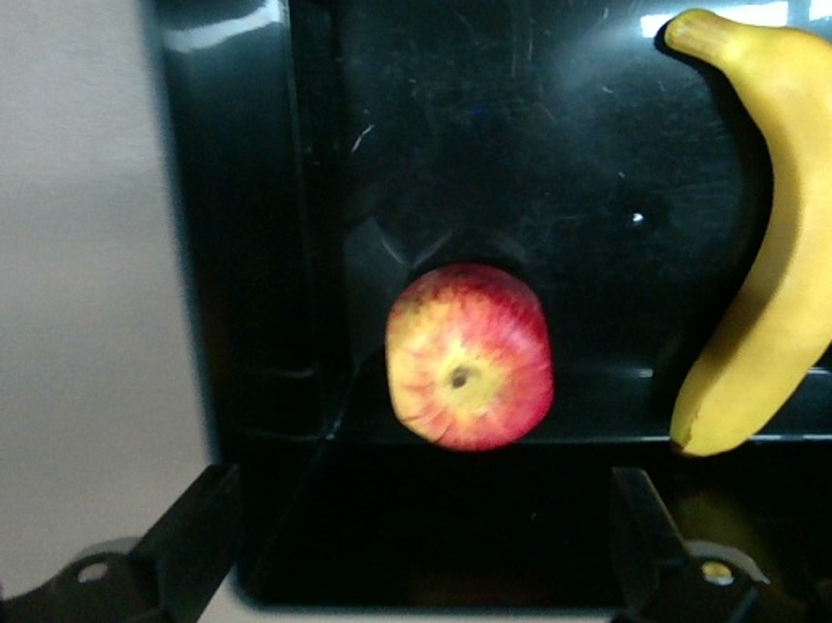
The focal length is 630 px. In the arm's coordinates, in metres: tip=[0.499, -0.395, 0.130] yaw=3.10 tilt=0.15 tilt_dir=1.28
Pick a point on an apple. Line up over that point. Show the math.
Apple: at (468, 358)
Where the gripper would land: (443, 388)
Gap right in the picture ≈ 0.009 m
Gap up in the picture ≈ 0.012 m
Picture right, in the arm's axes = (cos(yaw), sin(yaw)) = (cos(3.10), sin(3.10)) = (-0.999, 0.042)
Picture up, in the arm's axes = (-sin(yaw), cos(yaw)) = (-0.042, -0.999)
Move = gap right × picture right + gap up × picture up = 0.009 × (-0.999, 0.042) + 0.012 × (-0.042, -0.999) = (-0.009, -0.012) m
Target = tip + move = (0.499, -0.395) + (-0.009, -0.012) = (0.490, -0.407) m
Length of the move = √((-0.009)² + (-0.012)²) = 0.015 m
Lined up before moving (within 0.02 m)? 0.015 < 0.02, so yes
